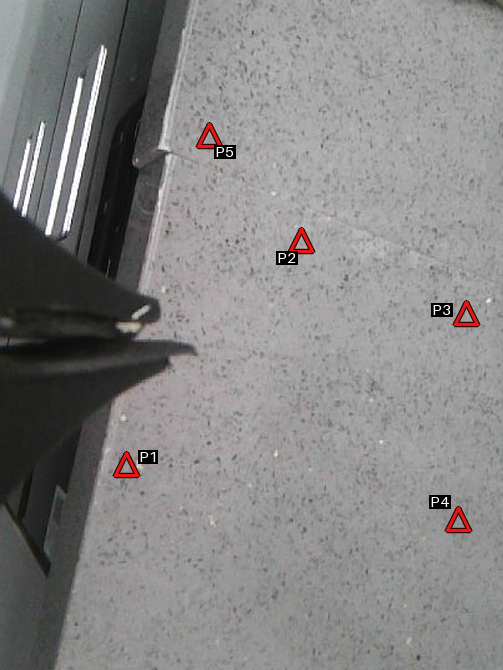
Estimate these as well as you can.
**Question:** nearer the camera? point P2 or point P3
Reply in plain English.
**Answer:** In this photo, of point P2 and point P3, the one closer to the camera is point P2.

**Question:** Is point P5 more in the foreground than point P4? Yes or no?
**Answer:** yes

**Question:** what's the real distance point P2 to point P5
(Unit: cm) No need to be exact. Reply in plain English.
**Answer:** A straight line from point P2 to point P5 would be 7 cm long.

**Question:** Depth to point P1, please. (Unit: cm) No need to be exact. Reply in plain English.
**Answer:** Point P1 is at a depth of 28 cm.

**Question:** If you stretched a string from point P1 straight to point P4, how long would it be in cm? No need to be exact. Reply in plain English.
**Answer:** The 3D distance between point P1 and point P4 comes to 22 cm.

